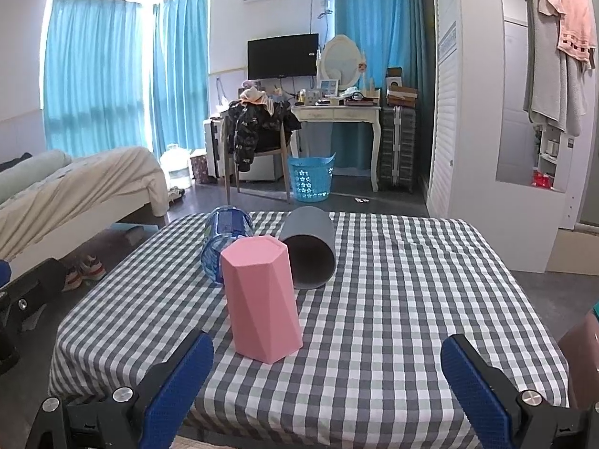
**If a flash went off at the camera, which object would its light reach first, the grey tube or the pink hexagonal cup?**
The pink hexagonal cup.

**If the grey tube and the pink hexagonal cup were towed in a line straight toward the camera, would the pink hexagonal cup be in front?**
Yes.

